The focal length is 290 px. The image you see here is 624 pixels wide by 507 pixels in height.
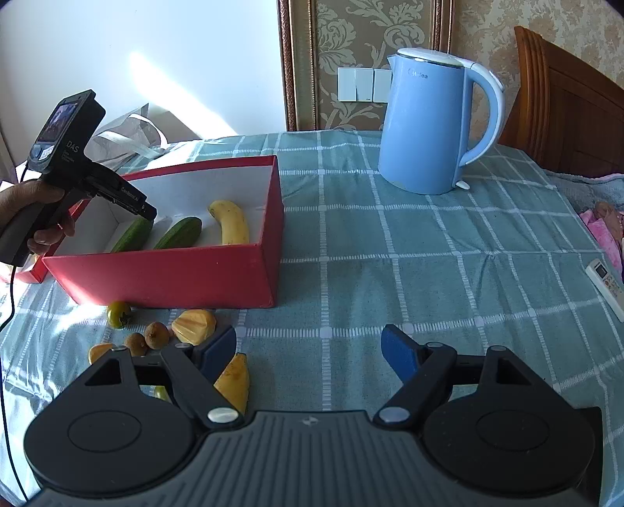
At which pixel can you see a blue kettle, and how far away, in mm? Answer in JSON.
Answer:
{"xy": [424, 129], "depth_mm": 389}

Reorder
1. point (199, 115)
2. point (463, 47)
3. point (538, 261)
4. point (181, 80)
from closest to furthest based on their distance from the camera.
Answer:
point (538, 261)
point (463, 47)
point (181, 80)
point (199, 115)

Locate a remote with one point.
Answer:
(606, 284)

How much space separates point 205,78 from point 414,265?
73.1 centimetres

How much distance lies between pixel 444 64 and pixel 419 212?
231 millimetres

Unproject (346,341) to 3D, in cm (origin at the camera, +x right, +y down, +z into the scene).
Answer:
(3.7, 8.3, 28.9)

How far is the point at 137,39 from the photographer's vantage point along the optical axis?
0.539 metres

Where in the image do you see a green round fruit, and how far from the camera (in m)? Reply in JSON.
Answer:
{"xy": [118, 314], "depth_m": 0.285}

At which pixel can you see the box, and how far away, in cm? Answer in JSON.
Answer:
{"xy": [175, 273], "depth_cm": 27.0}

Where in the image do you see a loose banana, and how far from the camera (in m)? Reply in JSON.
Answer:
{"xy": [233, 382], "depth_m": 0.236}

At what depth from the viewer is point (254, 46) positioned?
0.600 meters

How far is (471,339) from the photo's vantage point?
0.911 feet

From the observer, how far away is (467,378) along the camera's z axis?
8.2 centimetres

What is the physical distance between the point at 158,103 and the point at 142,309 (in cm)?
69.7

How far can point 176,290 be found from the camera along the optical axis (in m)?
0.291

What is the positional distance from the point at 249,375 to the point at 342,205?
284 mm

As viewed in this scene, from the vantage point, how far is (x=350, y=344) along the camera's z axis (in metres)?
0.286

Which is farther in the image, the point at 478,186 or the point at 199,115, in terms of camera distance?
the point at 199,115

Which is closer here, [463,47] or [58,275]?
[58,275]

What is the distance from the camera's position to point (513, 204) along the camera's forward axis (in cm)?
43.7

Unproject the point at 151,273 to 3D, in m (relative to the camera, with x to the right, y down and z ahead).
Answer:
(-0.163, 0.015, 0.271)

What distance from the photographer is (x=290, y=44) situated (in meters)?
0.531
